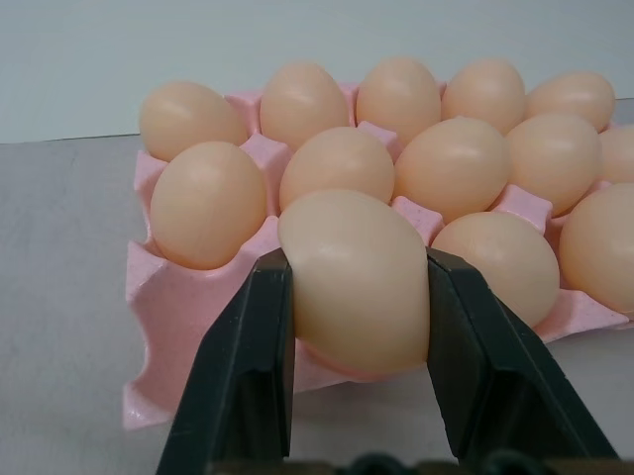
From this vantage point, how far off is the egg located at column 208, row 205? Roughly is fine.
Roughly 12 cm.
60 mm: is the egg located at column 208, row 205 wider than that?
No
